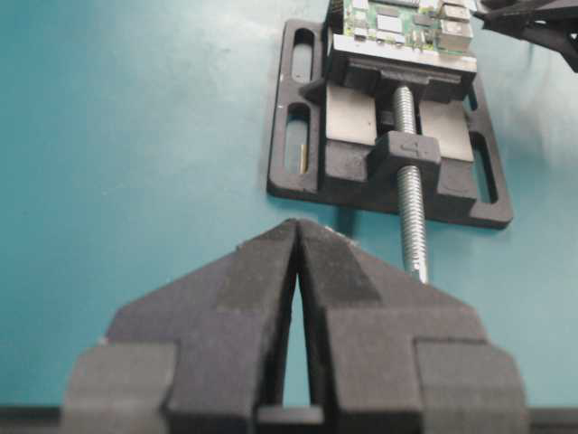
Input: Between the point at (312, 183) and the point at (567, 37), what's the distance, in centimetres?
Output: Roughly 20.6 centimetres.
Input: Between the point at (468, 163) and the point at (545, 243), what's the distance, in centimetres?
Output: Roughly 7.7 centimetres.
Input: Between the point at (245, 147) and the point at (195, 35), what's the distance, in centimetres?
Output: Roughly 13.0 centimetres.
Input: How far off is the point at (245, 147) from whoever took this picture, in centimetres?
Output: I'd estimate 39.7 centimetres.
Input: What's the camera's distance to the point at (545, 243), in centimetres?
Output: I'd say 38.6 centimetres.
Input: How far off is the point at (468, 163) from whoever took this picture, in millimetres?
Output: About 379 millimetres from the camera.
